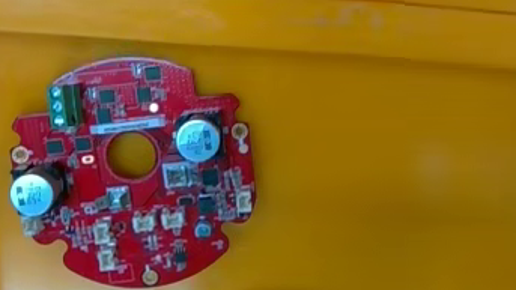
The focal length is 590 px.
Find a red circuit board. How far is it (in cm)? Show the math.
Location: (157, 227)
Endpoints: (120, 58), (145, 284)
Size in the image = sqrt((145 - 120)**2 + (284 - 58)**2) = 227 px
Physical size ~ 9.1 cm
Distance = focal length * physical size / size in the image = 590 * 9.1 / 227 = 23.7 cm
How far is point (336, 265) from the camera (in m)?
0.260
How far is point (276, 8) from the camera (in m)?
0.154
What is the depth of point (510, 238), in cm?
26.1
